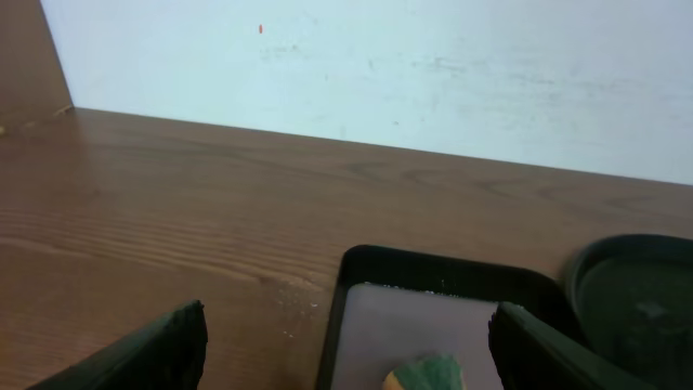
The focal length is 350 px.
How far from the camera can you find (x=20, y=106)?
52.4 centimetres

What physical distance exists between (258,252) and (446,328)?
7.39 inches

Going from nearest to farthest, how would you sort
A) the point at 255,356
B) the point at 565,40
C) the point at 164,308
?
1. the point at 255,356
2. the point at 164,308
3. the point at 565,40

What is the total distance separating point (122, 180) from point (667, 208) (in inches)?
29.78

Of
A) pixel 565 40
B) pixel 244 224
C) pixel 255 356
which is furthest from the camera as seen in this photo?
pixel 565 40

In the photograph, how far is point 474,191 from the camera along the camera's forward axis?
0.50 meters

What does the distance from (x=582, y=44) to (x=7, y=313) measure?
70.7cm

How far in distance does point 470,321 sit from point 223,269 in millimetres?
224

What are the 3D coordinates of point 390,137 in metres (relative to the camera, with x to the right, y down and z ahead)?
(0.069, -0.099, 0.594)

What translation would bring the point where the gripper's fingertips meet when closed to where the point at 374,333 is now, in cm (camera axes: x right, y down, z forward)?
(2.0, 7.5, 18.2)

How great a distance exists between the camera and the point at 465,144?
1.941ft

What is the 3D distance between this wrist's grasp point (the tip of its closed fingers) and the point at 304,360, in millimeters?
185

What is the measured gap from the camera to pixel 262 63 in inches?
21.51

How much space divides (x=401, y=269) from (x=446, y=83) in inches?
13.56

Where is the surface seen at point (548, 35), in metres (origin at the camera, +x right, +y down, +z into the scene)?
(0.283, -0.228, 0.496)

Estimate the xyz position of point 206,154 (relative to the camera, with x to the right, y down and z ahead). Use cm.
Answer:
(-21.1, -6.1, 51.6)

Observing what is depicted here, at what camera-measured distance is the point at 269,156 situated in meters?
0.53

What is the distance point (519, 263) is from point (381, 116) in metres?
0.31

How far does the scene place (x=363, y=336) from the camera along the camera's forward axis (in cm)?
27.3

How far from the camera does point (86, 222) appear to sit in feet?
1.18

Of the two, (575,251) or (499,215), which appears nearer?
(575,251)

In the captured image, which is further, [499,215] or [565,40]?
[565,40]

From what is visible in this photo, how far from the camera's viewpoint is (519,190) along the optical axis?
517 millimetres

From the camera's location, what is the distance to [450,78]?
1.760 ft

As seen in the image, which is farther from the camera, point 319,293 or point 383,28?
point 383,28

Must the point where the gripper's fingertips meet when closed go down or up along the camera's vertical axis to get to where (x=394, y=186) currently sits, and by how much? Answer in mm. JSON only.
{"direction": "up", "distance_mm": 46}

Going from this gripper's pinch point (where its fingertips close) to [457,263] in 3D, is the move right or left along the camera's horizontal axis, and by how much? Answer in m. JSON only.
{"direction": "right", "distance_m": 0.095}
